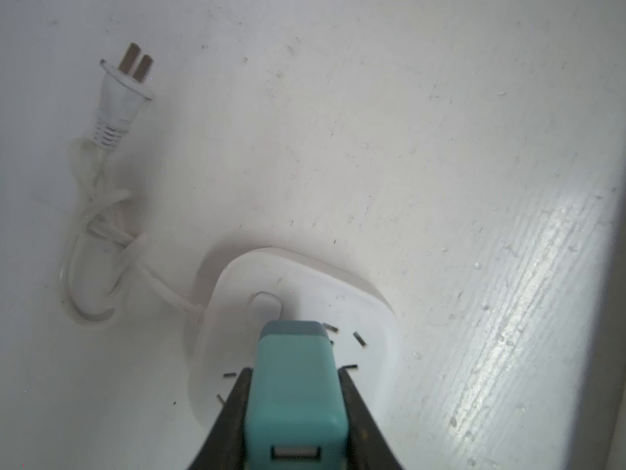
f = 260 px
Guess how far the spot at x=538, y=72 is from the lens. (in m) 0.141 meters.
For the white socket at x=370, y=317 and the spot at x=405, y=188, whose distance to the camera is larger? The spot at x=405, y=188.
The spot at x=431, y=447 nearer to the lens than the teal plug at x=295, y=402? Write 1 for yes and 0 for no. 0
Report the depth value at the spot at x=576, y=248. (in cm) 14.4 centimeters.
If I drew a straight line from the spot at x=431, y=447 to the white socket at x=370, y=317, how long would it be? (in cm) 8.9 centimeters.
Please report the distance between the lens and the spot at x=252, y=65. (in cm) 15.5 centimeters.
